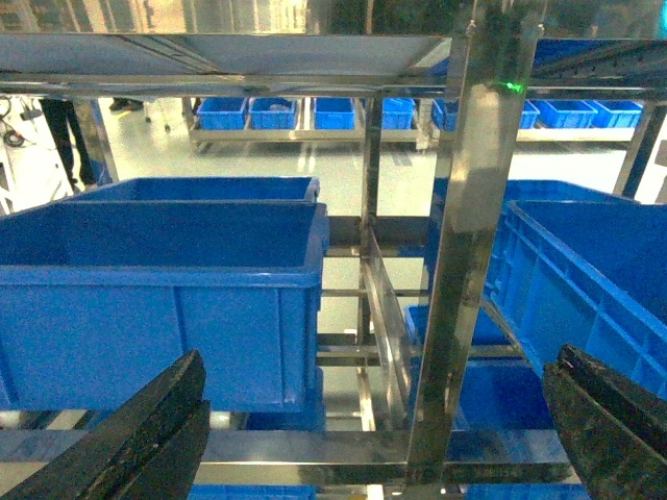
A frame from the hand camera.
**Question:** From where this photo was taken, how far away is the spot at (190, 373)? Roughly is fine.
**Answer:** 9 cm

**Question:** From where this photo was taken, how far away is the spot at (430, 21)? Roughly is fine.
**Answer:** 22 cm

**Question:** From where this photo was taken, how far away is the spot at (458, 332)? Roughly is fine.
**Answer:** 33 cm

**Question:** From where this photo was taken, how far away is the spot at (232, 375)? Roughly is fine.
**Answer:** 44 cm

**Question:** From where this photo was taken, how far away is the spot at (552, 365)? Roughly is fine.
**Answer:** 10 cm

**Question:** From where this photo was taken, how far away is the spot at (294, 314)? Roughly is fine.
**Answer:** 42 cm

